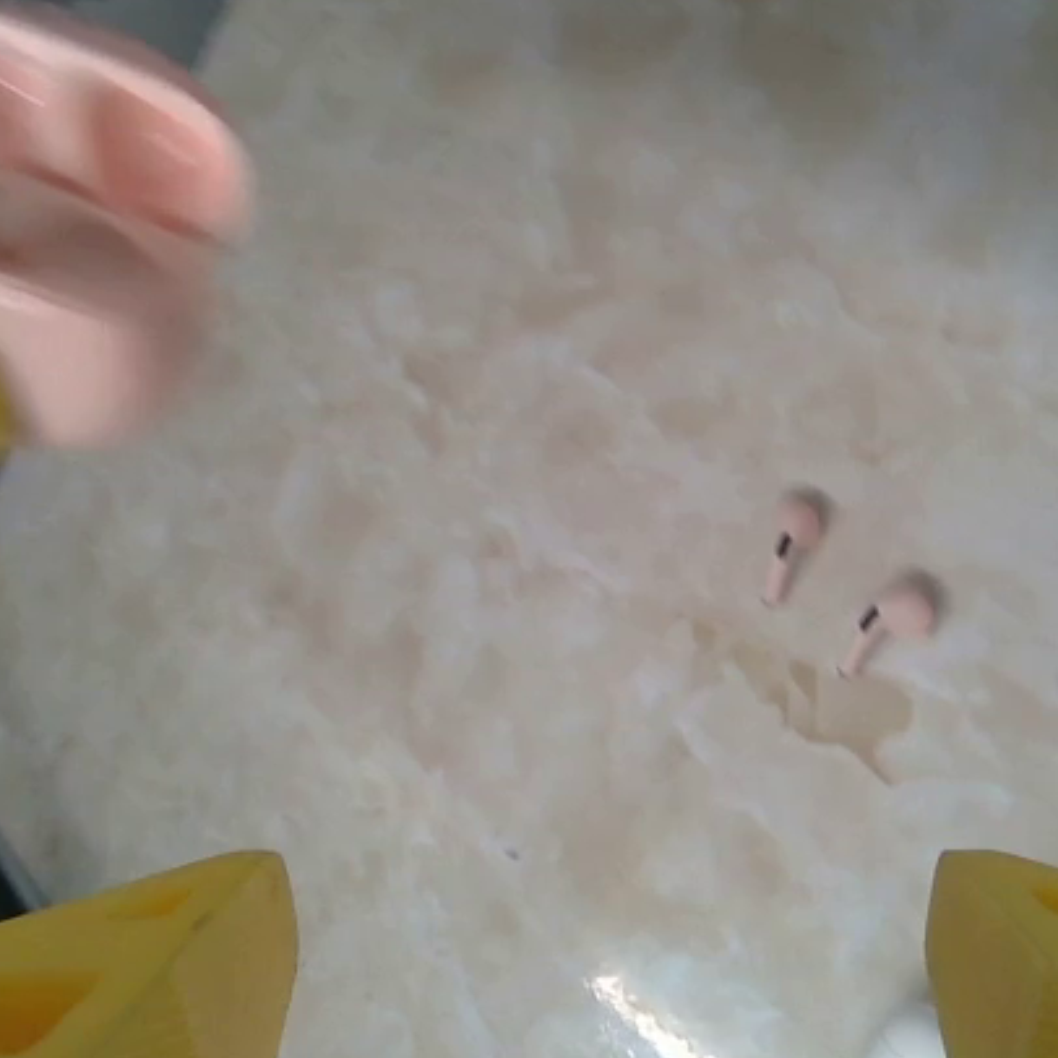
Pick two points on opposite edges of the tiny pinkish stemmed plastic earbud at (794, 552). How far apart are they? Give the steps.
Actual span: about 3.4 cm
Opposite edges: (786, 595), (807, 491)
Span in the image = sqrt((807 - 786)^2 + (595 - 491)^2) = 106 px
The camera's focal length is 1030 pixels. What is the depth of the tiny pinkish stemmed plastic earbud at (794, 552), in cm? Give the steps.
Depth = focal length * actual span / span in the image = 1030 * 3.4 / 106 = 33.0 cm
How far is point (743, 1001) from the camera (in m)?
0.295
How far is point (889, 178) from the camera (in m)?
0.334
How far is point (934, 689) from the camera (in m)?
0.288
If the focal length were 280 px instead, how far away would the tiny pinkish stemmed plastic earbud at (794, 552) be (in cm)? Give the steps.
Depth = focal length * actual span / span in the image = 280 * 3.4 / 106 = 9.0 cm
